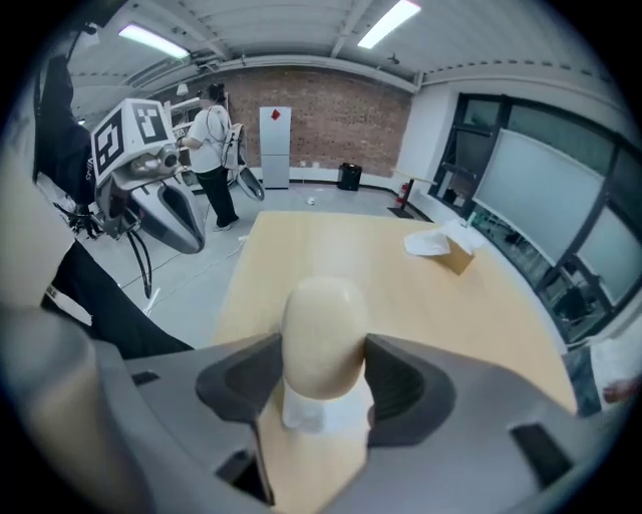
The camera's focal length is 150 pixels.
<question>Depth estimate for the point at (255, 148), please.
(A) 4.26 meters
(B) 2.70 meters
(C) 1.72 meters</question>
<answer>(B)</answer>
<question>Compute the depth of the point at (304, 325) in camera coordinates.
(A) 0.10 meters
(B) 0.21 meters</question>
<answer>(A)</answer>
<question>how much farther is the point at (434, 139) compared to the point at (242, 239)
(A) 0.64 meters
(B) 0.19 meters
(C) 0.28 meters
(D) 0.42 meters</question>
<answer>(C)</answer>
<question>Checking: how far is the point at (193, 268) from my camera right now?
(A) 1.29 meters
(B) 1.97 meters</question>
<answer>(A)</answer>
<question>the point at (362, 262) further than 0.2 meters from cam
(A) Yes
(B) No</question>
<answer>(A)</answer>
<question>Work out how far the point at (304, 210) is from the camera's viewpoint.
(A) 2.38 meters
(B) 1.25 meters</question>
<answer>(A)</answer>
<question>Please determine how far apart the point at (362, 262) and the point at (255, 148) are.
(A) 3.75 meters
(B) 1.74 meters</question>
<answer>(A)</answer>
